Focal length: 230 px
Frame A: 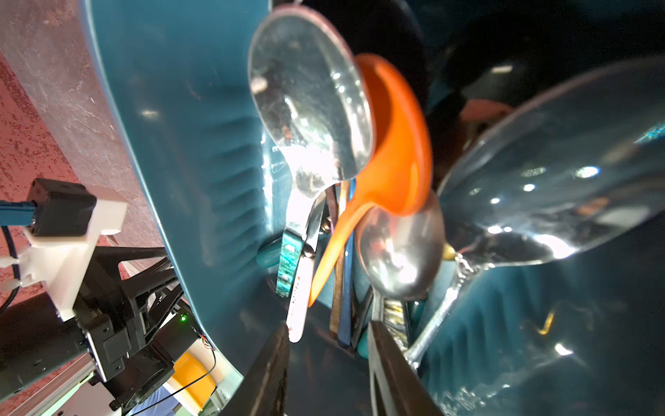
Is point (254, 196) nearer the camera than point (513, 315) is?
No.
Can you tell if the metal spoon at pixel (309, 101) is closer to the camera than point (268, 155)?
Yes.
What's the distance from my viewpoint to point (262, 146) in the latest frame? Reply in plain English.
5.6 inches, roughly.
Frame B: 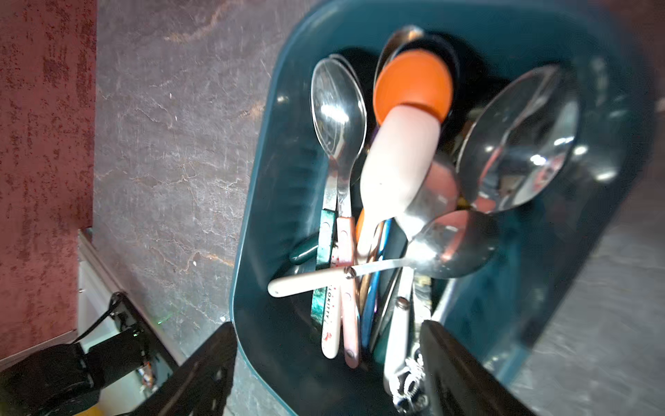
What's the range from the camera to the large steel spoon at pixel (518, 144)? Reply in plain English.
Maybe 4.3 inches.
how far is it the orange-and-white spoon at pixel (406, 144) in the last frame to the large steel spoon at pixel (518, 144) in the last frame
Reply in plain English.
They're about 2.0 inches apart.
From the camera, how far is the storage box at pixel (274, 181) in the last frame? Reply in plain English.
Approximately 7.0 inches.
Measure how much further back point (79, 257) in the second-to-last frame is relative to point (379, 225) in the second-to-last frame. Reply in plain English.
The gap is 3.5 inches.
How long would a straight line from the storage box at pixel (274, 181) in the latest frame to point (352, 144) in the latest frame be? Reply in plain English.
Estimated: 2.5 inches.
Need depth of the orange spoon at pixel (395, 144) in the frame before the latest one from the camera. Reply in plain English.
I'd say 2.6 inches.
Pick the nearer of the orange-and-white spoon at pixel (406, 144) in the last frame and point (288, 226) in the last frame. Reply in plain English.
The orange-and-white spoon at pixel (406, 144) in the last frame is nearer.
